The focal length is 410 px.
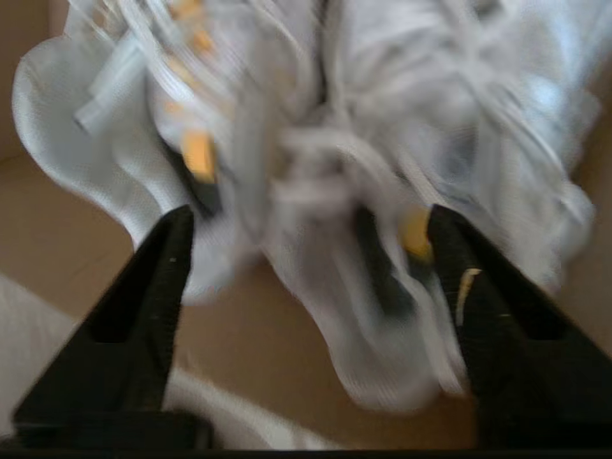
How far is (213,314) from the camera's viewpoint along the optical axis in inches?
7.58

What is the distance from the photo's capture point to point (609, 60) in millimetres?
161

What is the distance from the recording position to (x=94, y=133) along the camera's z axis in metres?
0.135

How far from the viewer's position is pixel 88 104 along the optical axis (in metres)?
0.135

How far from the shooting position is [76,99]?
0.432ft

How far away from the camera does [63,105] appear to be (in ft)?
0.420

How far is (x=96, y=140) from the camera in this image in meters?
0.136
